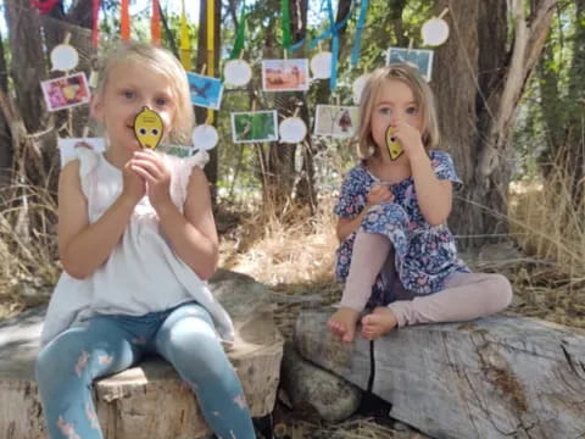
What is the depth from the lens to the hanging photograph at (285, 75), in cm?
300.6
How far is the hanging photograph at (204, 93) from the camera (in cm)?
292.6
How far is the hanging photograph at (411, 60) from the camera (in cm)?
275.4
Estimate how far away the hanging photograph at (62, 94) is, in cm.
283.0
